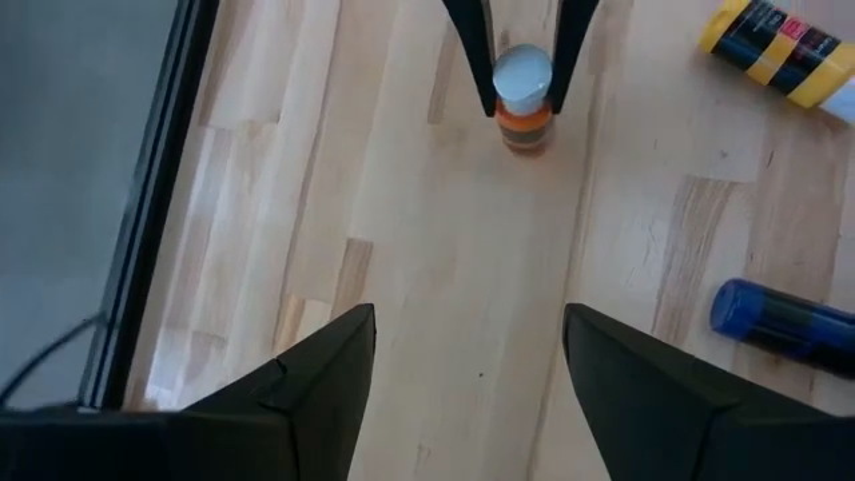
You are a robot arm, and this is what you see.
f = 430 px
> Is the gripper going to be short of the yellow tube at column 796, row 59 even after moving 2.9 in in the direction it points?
Yes
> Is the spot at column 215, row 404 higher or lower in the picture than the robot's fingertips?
Lower
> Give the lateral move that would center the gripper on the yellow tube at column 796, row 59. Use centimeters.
right by 19.1
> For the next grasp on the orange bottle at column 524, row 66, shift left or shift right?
right
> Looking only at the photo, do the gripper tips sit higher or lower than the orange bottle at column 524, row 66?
Lower
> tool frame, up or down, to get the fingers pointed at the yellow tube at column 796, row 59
up
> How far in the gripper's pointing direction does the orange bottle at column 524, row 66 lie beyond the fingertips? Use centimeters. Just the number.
11.2
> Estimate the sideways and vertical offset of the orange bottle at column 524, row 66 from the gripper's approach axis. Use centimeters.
right by 3.1 and up by 6.4
